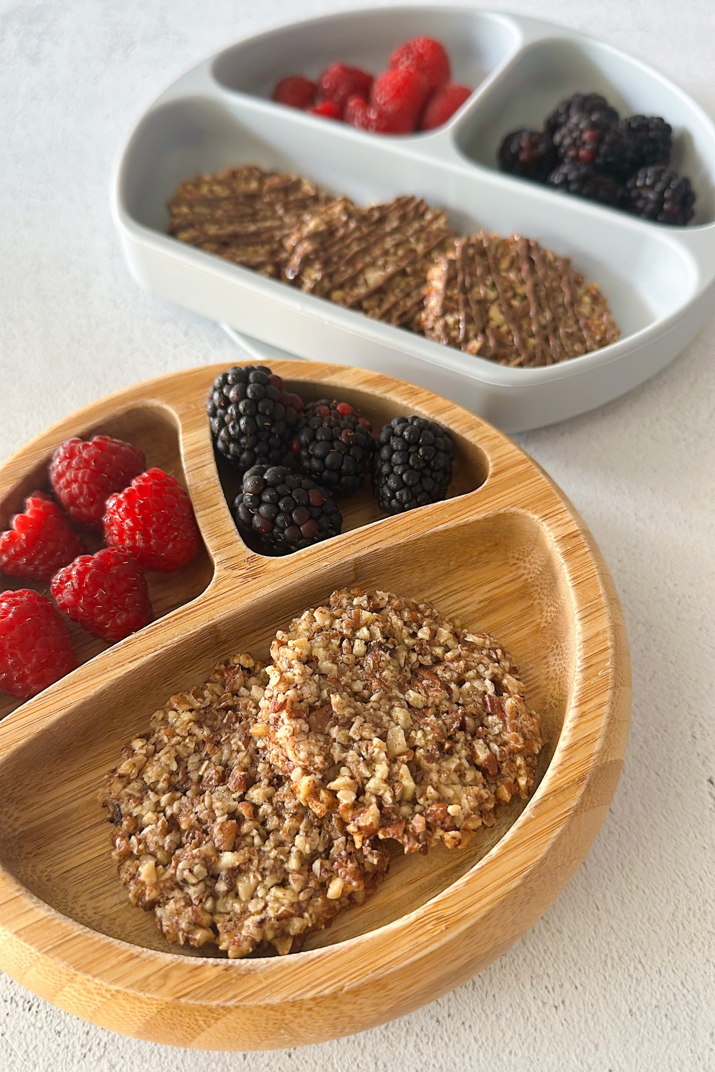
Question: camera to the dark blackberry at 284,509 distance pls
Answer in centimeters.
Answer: 28.7 centimeters

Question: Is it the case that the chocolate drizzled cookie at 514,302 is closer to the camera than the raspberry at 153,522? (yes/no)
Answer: no

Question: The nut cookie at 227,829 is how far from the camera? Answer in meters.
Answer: 0.254 meters

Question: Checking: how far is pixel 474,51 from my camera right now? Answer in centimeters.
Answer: 42.8 centimeters

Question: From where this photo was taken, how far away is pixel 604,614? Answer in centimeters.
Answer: 27.3 centimeters

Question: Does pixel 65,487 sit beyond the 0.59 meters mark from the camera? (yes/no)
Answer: no

